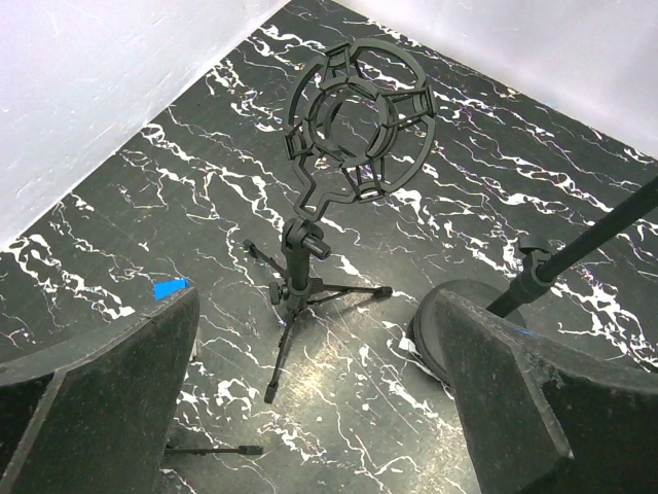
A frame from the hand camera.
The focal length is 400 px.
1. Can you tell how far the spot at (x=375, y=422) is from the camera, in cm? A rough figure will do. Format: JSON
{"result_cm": 41}
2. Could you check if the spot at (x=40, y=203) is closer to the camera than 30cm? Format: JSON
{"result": false}
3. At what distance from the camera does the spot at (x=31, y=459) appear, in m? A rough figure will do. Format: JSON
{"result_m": 0.06}
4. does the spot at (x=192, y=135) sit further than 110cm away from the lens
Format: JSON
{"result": false}
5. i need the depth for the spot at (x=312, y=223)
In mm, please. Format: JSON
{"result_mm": 274}
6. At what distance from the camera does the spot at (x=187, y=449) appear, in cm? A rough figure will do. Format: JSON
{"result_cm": 39}
